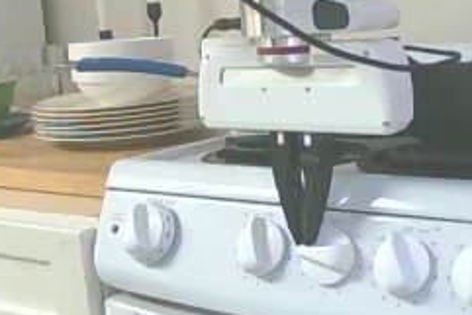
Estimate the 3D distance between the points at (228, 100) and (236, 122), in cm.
2.0
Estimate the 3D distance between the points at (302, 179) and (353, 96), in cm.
9.2
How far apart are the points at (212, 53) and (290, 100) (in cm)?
9.1
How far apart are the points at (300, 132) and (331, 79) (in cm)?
5.8
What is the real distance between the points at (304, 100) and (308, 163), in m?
0.053
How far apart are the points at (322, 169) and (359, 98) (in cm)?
8.2
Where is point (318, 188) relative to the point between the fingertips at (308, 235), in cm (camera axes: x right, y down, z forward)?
0.9, -4.2, -1.6
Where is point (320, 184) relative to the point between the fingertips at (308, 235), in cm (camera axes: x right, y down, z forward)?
1.1, -4.5, -1.4
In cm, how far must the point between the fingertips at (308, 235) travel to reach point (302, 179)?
5.3
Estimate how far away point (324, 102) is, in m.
0.615
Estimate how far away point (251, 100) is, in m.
0.655
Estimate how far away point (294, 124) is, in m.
0.634
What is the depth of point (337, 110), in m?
0.608
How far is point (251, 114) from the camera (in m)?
0.656
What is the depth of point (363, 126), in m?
0.598
